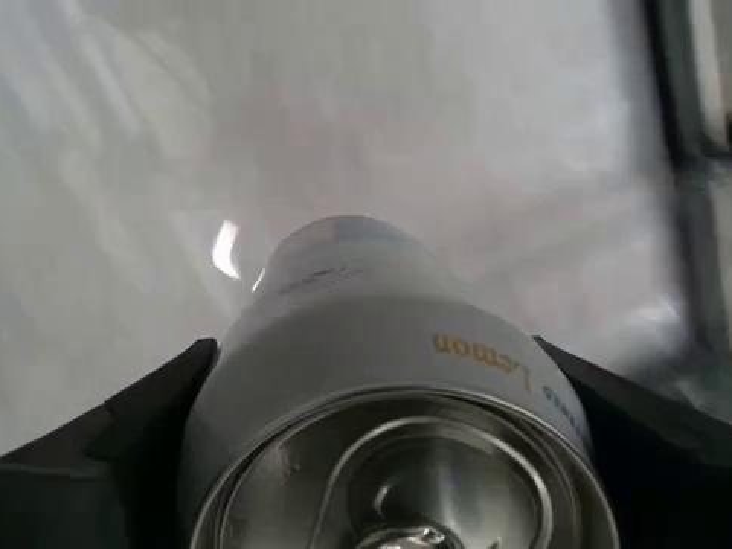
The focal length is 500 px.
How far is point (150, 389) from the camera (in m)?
0.079
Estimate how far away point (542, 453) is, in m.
0.074
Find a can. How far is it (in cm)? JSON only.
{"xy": [386, 426], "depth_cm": 7.1}
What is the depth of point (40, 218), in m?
0.285
